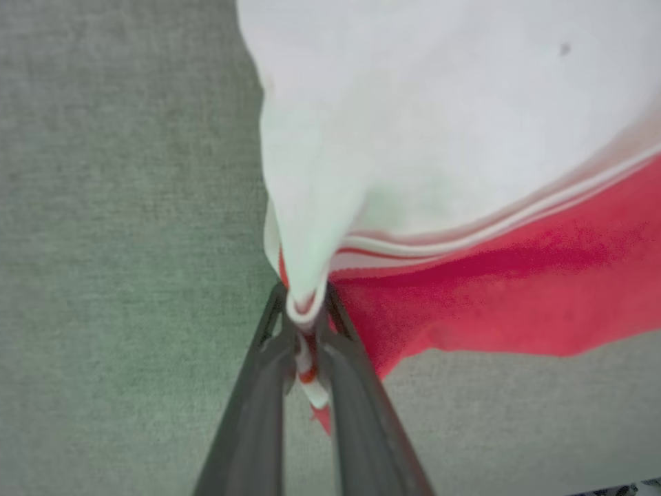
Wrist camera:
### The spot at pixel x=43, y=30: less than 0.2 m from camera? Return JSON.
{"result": true}

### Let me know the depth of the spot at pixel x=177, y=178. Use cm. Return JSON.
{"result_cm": 8.6}

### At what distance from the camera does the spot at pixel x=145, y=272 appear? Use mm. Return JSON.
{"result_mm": 96}

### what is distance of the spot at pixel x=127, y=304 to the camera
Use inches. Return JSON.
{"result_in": 3.9}

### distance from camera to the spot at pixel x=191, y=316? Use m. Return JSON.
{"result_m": 0.104}

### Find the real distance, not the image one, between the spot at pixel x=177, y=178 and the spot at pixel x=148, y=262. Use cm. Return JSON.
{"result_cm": 2.7}

